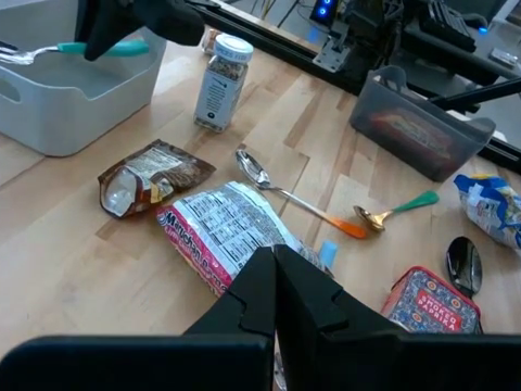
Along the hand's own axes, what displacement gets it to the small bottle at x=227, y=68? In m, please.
Left 0.024 m, up 0.058 m, forward 0.324 m.
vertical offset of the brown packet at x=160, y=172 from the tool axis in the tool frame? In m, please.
Down 0.038 m.
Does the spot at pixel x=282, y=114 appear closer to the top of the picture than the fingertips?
Yes.
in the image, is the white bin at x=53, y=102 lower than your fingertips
No.
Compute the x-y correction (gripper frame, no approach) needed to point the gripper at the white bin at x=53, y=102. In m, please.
Left 0.164 m, up 0.032 m.
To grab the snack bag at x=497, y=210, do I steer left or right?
Right.
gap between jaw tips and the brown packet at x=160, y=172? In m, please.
Roughly 0.258 m.
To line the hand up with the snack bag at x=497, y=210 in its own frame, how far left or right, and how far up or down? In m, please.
Right 0.296 m, down 0.098 m.
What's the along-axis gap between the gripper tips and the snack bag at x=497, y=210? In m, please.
Roughly 0.288 m.
